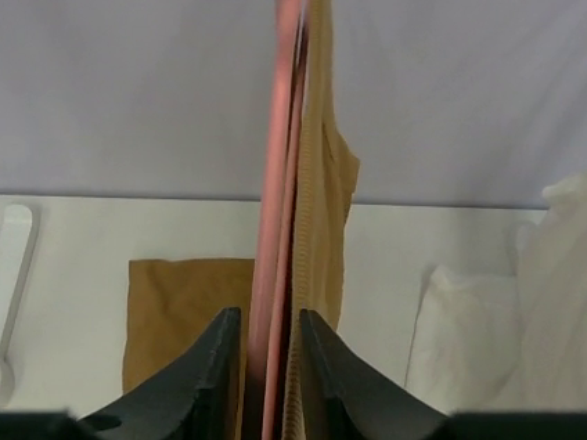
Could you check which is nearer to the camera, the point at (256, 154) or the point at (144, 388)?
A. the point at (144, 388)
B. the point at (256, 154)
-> A
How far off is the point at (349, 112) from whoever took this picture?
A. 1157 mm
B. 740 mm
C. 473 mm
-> C
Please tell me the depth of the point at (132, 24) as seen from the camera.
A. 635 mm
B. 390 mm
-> B
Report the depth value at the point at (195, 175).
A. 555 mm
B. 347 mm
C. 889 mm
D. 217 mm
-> A
